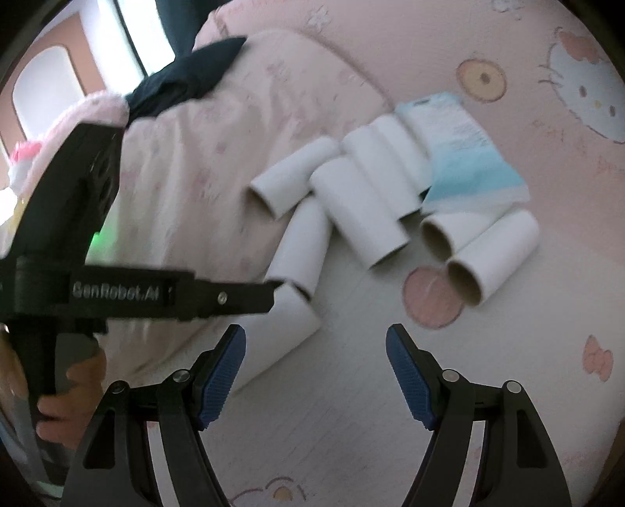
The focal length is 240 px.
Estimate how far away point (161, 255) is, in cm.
20.8
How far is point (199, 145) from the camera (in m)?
0.237
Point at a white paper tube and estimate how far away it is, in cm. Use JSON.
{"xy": [480, 268], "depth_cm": 14.3}
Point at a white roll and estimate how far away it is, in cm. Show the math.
Location: (352, 203)
Edge pixels: (336, 225), (378, 194)
Apparent size = √((378 − 336)² + (225 − 194)²) = 52 px
Real size ≈ 4.8 cm
Distance from the camera = focal length × real size / apparent size = 240 × 4.8 / 52 = 22.2 cm
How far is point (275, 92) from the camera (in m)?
0.271
